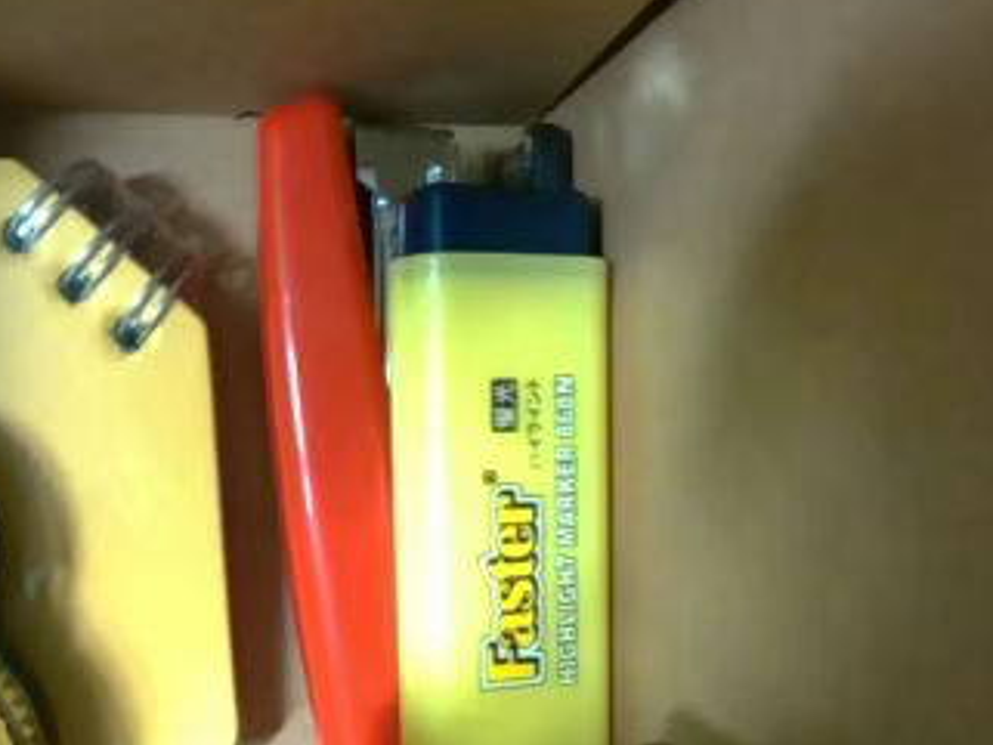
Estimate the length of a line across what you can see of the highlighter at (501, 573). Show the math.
Real size ≈ 2.4 cm
Endpoints: (397, 573), (607, 573)
Size in pixels = 607 − 397 = 210 px
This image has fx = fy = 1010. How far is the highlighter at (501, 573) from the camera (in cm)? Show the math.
Distance = focal length × real size / size in pixels = 1010 × 2.4 / 210 = 11.5 cm
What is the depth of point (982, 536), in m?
0.061
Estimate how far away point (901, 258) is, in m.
0.067
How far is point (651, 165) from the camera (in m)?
0.105
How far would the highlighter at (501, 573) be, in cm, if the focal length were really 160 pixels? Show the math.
Distance = focal length × real size / size in pixels = 160 × 2.4 / 210 = 1.8 cm
